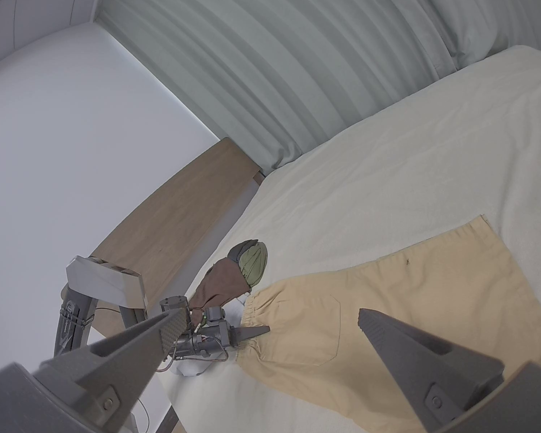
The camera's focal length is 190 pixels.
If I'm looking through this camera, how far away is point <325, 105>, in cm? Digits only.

102.8

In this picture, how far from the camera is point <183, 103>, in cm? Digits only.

129.8

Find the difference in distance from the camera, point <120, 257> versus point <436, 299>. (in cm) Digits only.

57.8

